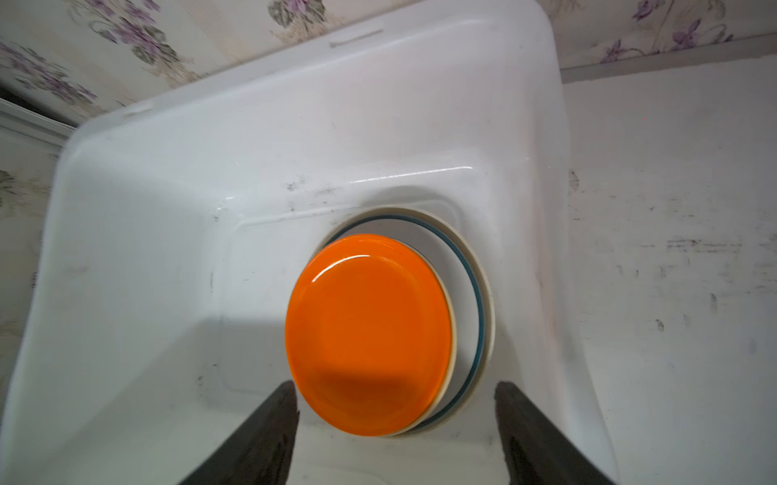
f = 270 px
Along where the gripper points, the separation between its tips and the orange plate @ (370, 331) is 12 cm.
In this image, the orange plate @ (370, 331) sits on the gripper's left.
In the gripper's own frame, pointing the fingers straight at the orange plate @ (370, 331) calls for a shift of 2 cm to the left and 8 cm down.
